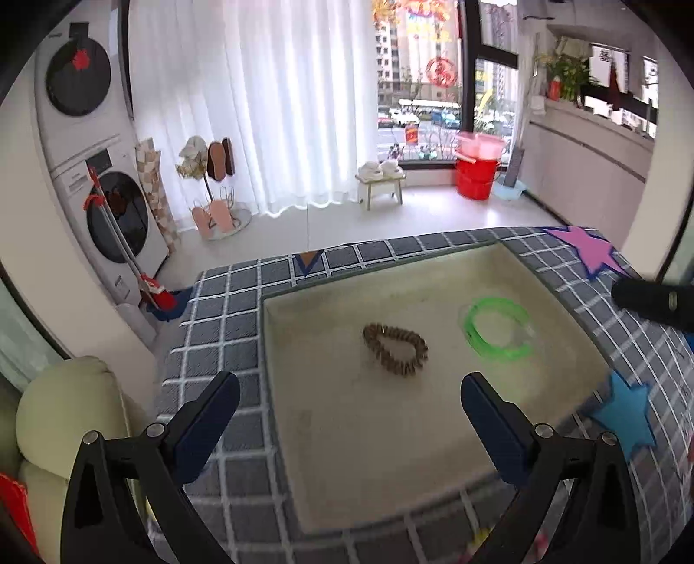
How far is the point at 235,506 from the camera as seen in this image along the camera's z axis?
0.457 ft

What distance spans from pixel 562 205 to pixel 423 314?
1.866 meters

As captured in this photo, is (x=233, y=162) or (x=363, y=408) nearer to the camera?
(x=363, y=408)

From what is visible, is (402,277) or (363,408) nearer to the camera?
(363,408)

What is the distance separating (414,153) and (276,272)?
181.1 cm

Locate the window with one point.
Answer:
(433, 86)

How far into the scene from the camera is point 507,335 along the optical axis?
0.231m

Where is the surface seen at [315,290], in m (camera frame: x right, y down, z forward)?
(-0.033, -0.007, 0.260)

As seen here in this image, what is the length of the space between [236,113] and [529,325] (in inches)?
67.10

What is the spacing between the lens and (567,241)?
1.132ft

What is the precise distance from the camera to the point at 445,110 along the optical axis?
1.500 metres

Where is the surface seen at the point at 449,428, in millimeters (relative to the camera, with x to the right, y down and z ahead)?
(75, 99, 174)

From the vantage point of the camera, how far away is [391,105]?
4.710 ft

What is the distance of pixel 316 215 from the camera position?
1.624 meters

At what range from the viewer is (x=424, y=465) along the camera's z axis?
0.157 meters

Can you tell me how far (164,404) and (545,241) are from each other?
55.3cm

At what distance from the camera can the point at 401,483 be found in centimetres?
14.9
